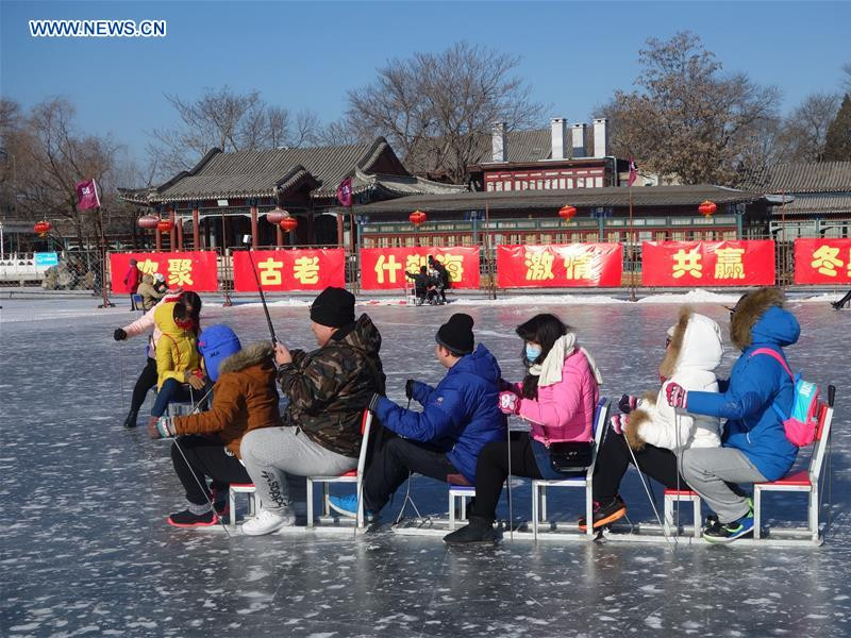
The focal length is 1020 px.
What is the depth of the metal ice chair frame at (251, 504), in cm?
574.2
